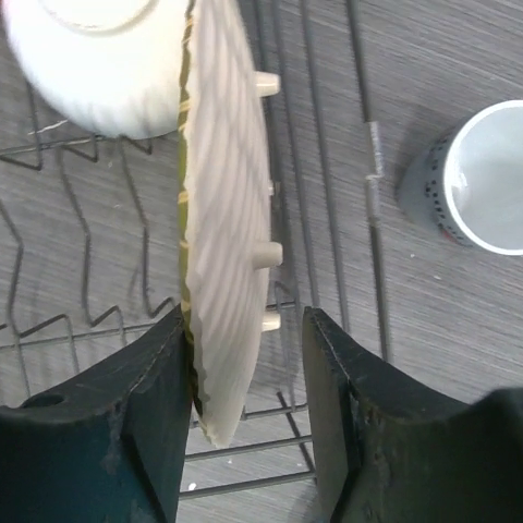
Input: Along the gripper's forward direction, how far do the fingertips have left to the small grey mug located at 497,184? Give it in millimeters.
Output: 117
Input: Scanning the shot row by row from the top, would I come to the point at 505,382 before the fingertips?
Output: no
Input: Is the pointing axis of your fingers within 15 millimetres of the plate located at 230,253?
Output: no
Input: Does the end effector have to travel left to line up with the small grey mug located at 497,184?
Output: no
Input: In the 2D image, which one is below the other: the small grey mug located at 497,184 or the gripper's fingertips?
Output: the gripper's fingertips
